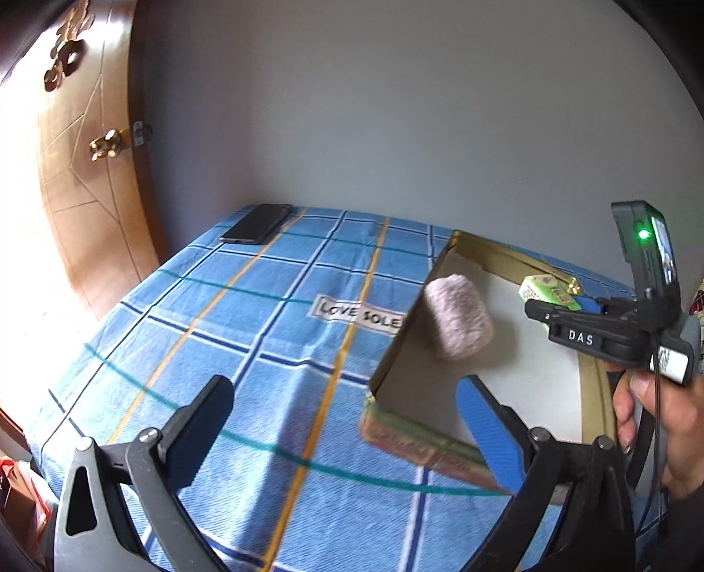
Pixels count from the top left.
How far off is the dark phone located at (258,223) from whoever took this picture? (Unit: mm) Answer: 427 mm
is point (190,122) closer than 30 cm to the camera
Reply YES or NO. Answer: NO
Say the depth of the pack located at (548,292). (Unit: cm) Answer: 19.5 cm
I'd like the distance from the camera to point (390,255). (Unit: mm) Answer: 371 mm
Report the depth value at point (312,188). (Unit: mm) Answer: 480 mm
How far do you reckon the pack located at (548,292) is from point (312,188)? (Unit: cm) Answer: 43.1 cm
